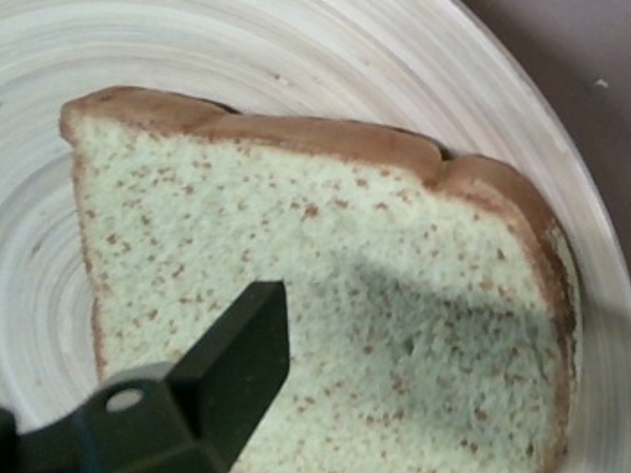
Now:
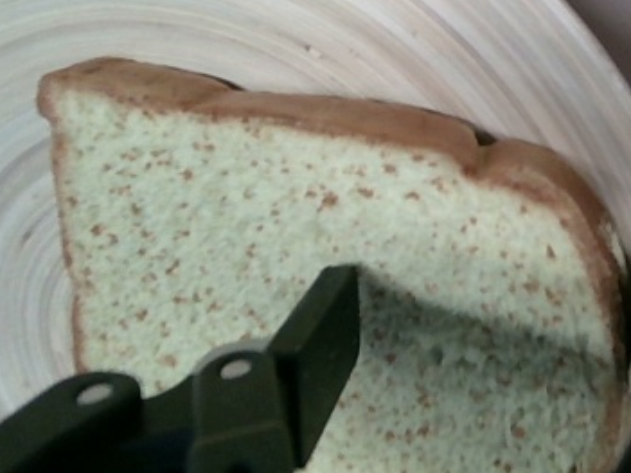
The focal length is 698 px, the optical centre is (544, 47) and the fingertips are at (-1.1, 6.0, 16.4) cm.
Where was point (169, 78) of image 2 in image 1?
[173, 103]
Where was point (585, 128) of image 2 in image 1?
[513, 142]
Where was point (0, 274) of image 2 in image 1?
[13, 283]
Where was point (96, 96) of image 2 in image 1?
[109, 121]
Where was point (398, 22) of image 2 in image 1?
[352, 53]
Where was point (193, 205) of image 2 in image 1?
[194, 216]
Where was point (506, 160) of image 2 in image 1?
[461, 174]
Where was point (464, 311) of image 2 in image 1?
[429, 308]
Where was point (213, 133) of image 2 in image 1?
[209, 153]
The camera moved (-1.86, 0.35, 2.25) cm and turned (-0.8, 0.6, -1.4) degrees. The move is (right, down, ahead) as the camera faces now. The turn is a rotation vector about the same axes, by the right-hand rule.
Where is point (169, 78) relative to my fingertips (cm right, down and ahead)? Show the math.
Same point in image 1: (173, 103)
Lens distortion: too large to triangulate
Depth by eye ≈ 16.7 cm
Right of the camera = (x − centre x) × depth ÷ focal length = (169 − 544) × 16.7 ÷ 698 = -9.0 cm
Down from the camera = (y − centre y) × depth ÷ focal length = (78 − 47) × 16.7 ÷ 698 = 0.7 cm
Offset = (right, down, depth) − fingertips = (-9.0, 0.7, 16.7) − (-1.1, 6.0, 16.4) = (-7.9, -5.3, 0.3) cm
Between the fingers? no
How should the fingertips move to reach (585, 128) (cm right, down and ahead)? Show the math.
Same point in image 1: (513, 142)
Lens distortion: small
Corrected for the turn = (513, 142) rotated by (0.8, -0.6, 1.4) degrees = (504, 131)
Parallax in x = 504 − 585 = -81 px
Pixels from centre = 504 − 544 = -40 px
Depth = (focal length × move right − pixels from centre × move ahead) ÷ parallax = (698 × (-1.86) − (-40) × 2.25) ÷ (-81) = (-1298.28 − (-90)) ÷ (-81) = -1208.28 ÷ (-81) = 14.9 cm
Right of the camera = (x − centre x) × depth ÷ focal length = (585 − 544) × 14.9 ÷ 698 = 0.9 cm
Down from the camera = (y − centre y) × depth ÷ focal length = (128 − 47) × 14.9 ÷ 698 = 1.7 cm
Offset = (right, down, depth) − fingertips = (0.9, 1.7, 14.9) − (-1.1, 6.0, 16.4) = (2.0, -4.3, -1.5) cm
Between the fingers? no
